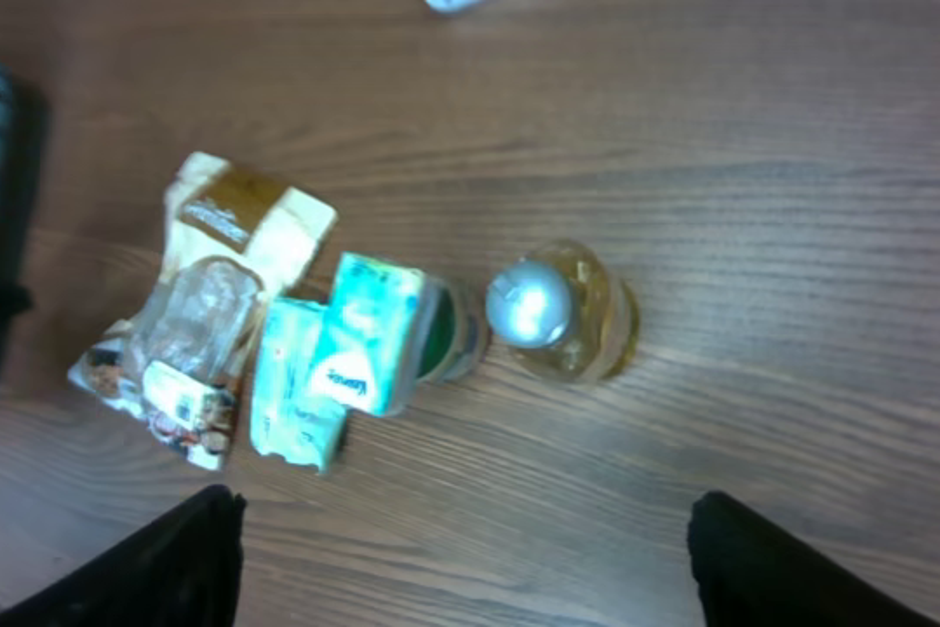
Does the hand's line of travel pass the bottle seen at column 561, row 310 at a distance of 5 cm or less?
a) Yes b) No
a
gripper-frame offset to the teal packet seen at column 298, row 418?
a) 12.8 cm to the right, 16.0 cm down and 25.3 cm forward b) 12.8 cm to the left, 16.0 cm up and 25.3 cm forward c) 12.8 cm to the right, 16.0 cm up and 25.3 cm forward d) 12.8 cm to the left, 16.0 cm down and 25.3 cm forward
d
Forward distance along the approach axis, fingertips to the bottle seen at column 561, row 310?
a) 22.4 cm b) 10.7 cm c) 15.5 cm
b
